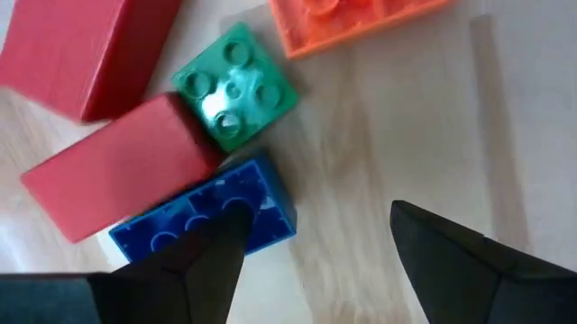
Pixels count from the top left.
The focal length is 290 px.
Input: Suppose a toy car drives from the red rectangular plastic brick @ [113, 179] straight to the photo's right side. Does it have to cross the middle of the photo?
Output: yes
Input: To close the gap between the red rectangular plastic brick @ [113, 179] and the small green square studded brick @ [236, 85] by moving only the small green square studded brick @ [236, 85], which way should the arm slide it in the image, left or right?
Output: left
